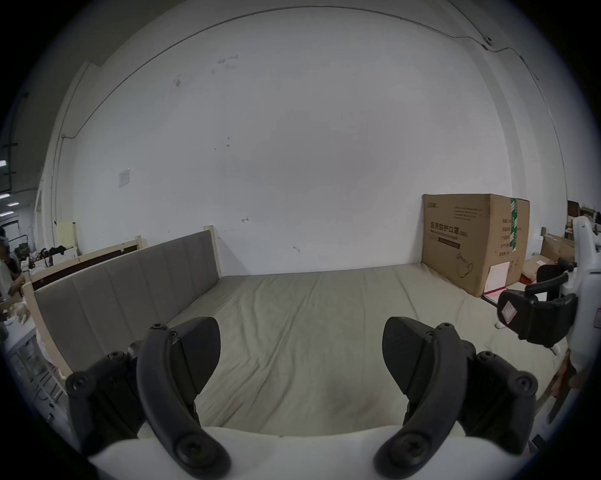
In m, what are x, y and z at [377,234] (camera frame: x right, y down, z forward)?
(0.507, -0.039, 1.102)

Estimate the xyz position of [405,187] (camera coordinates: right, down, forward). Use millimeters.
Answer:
(703, -361, 1028)

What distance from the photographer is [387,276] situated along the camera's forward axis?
3.151ft

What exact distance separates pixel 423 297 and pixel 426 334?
2.718 ft

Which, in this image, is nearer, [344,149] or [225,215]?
[344,149]

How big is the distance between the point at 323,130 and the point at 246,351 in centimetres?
122.3

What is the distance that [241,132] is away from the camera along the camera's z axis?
103.6cm

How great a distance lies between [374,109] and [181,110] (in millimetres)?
1541

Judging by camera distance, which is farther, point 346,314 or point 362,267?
point 362,267

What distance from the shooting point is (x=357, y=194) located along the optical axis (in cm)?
106.4

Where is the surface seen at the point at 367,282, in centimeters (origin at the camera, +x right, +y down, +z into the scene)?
(36.4, 23.1, 91.2)

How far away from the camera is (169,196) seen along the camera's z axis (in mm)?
1152

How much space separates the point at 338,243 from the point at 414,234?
557mm

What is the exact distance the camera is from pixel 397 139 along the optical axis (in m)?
0.965

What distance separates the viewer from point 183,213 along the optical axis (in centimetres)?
116.9

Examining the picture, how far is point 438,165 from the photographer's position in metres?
0.966

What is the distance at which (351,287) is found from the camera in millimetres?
886

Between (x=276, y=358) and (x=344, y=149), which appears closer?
(x=276, y=358)

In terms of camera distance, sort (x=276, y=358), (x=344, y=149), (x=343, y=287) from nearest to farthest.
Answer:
(x=276, y=358) → (x=343, y=287) → (x=344, y=149)

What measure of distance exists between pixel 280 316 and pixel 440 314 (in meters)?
0.654

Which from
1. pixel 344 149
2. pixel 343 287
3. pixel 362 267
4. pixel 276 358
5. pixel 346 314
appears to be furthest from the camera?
pixel 362 267

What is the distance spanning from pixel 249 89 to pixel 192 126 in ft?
1.751

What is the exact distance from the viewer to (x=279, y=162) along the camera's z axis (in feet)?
3.474
